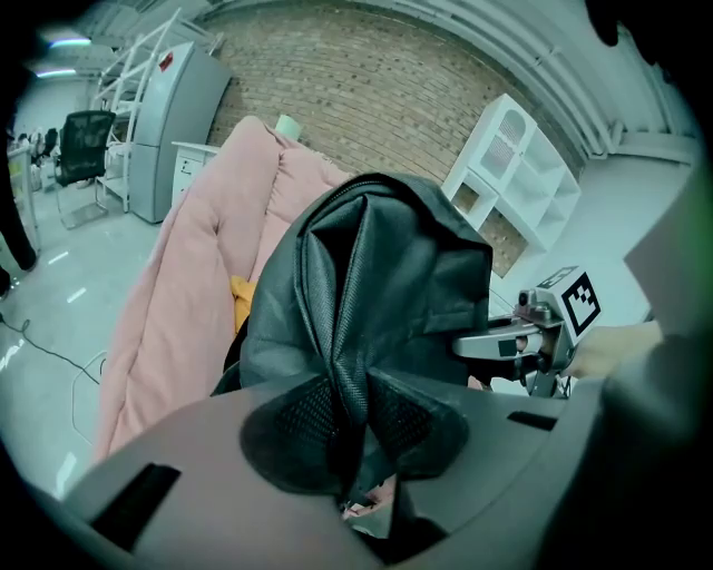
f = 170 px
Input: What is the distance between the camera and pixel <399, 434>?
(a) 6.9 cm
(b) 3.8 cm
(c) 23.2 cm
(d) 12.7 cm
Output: (a) 6.9 cm
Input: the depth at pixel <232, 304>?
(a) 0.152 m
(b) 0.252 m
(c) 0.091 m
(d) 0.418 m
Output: (b) 0.252 m
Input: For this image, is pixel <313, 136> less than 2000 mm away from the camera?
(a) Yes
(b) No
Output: (a) Yes
